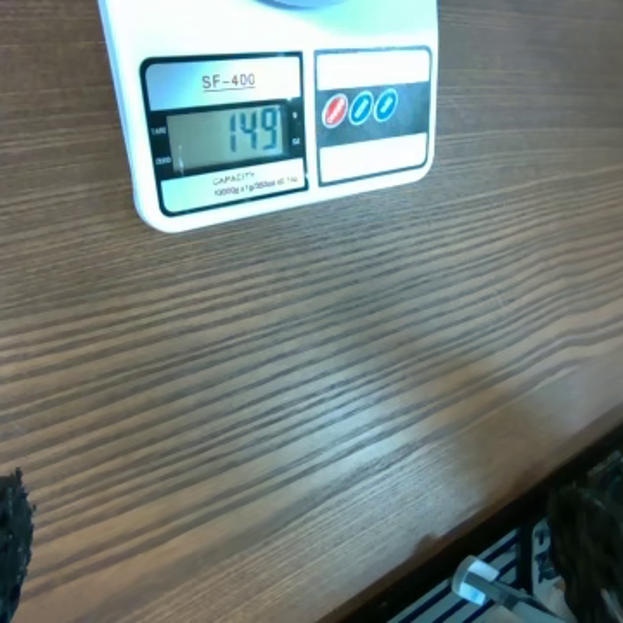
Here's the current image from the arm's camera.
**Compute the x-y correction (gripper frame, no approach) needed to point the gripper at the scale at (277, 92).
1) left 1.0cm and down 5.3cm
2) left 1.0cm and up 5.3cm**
2

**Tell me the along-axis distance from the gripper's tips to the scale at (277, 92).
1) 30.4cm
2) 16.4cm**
2

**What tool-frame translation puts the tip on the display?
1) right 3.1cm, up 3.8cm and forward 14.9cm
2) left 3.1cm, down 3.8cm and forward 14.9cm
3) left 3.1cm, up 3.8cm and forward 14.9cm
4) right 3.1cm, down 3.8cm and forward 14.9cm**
3

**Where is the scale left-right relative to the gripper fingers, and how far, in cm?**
left 1.0cm

